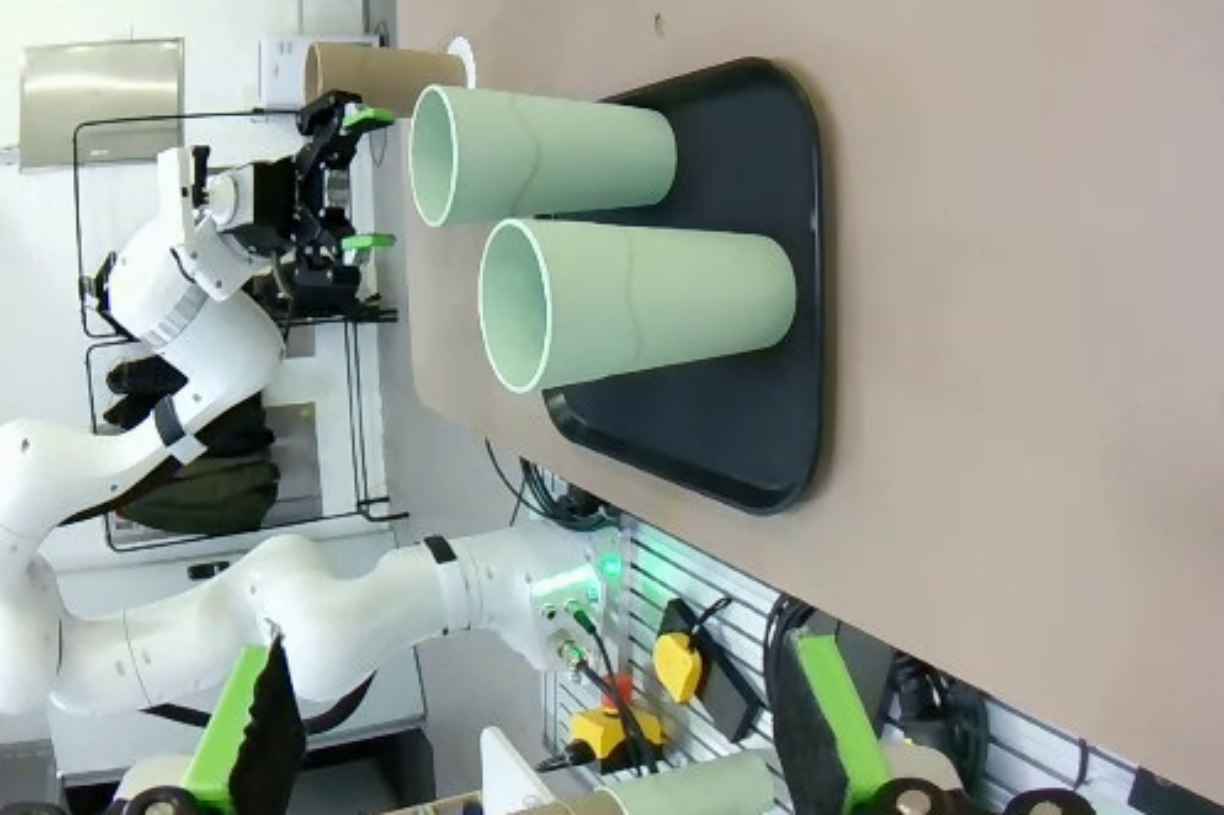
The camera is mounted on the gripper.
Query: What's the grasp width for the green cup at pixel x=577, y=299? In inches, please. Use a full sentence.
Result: In reality, the green cup at pixel x=577, y=299 is 2.8 inches wide.
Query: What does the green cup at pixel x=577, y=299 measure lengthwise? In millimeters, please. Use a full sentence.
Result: A ruler laid along the green cup at pixel x=577, y=299 would read about 172 millimeters.
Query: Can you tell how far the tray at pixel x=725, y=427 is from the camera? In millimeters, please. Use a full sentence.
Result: The z-distance from the camera to the tray at pixel x=725, y=427 is 553 millimeters.
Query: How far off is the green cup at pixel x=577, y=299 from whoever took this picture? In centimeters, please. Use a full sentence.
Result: Looking through the camera, the green cup at pixel x=577, y=299 is about 40.8 centimeters away.
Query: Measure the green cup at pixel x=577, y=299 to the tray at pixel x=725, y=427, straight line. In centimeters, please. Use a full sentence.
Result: Going straight from the green cup at pixel x=577, y=299 to the tray at pixel x=725, y=427 covers 18.9 centimeters.
